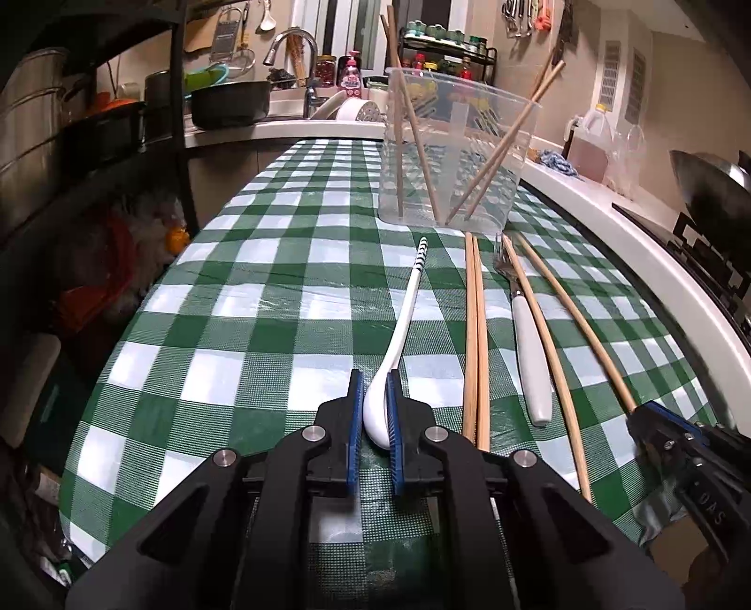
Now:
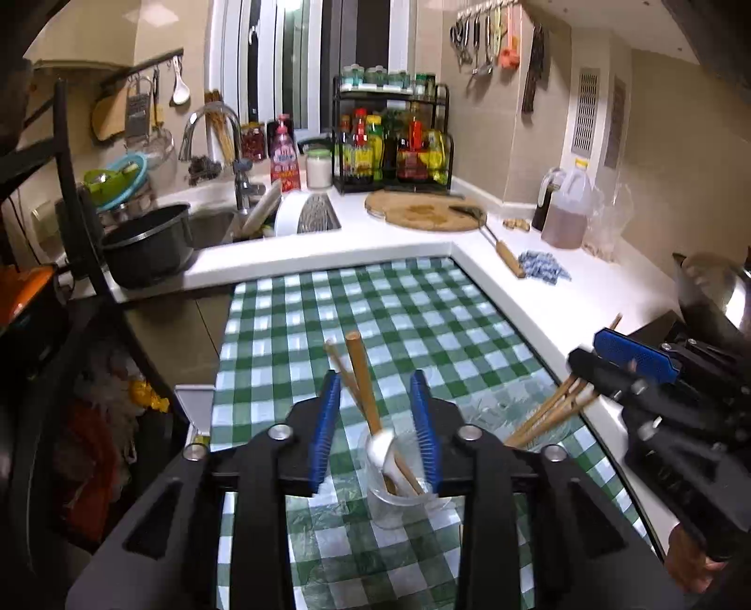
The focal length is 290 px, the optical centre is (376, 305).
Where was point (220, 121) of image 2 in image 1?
[298, 50]
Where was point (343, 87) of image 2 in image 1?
[407, 35]
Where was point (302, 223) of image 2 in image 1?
[359, 117]
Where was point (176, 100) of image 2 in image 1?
[263, 27]
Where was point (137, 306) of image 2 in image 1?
[202, 154]
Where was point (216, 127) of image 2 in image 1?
[293, 55]
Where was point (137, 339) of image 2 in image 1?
[192, 186]
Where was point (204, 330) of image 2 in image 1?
hidden
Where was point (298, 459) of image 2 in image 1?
on the gripper
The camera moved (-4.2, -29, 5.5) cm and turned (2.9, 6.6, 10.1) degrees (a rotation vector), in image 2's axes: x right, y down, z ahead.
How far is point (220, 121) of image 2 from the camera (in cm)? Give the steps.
Same point in image 1: (298, 50)
Lens distortion: too large to triangulate
Depth: about 78.4 cm
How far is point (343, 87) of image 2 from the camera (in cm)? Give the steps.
Same point in image 1: (407, 35)
Lens distortion: too large to triangulate
Depth: about 72.4 cm
